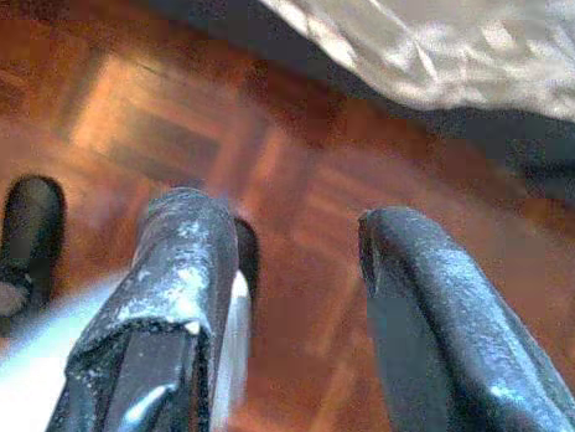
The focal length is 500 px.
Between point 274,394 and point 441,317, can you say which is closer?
point 441,317

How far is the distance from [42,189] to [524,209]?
65.8cm

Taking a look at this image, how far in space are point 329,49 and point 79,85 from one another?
14.32 inches

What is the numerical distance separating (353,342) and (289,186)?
23.7cm

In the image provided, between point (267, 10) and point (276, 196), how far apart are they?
27.7cm

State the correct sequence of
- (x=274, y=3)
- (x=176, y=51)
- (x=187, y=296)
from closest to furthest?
(x=187, y=296) < (x=274, y=3) < (x=176, y=51)

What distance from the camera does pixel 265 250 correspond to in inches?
26.50

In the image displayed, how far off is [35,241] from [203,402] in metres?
0.621

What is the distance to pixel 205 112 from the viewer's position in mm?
641

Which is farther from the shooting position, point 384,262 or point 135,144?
point 135,144

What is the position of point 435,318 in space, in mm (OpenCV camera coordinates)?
(19, 13, 66)

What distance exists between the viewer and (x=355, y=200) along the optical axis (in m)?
0.680

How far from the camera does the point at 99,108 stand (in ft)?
2.048

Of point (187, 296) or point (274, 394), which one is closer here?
point (187, 296)

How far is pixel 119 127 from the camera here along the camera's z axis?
63.0 centimetres

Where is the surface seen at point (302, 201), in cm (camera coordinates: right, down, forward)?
(1.9, -2.0, 67.1)

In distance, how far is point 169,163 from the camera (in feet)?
2.108

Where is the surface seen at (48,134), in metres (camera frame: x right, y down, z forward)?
(-0.309, -0.105, 0.618)

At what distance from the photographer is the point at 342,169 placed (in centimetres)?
67.3

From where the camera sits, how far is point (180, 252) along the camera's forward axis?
0.222ft

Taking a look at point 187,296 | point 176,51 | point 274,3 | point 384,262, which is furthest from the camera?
point 176,51

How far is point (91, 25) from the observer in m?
0.610

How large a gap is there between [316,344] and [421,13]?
48.1 centimetres
